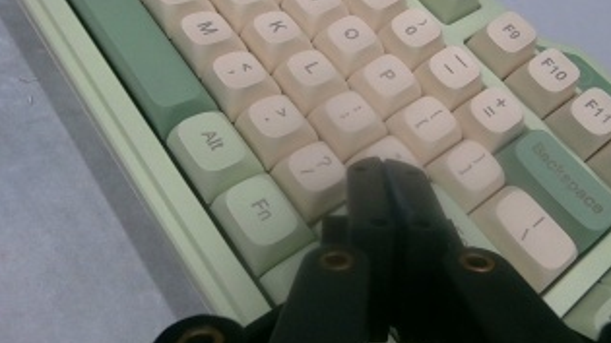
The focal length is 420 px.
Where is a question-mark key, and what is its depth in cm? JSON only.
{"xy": [311, 173], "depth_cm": 11.0}
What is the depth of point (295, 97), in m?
0.125
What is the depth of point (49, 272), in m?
0.114
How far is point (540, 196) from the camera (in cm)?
11.9
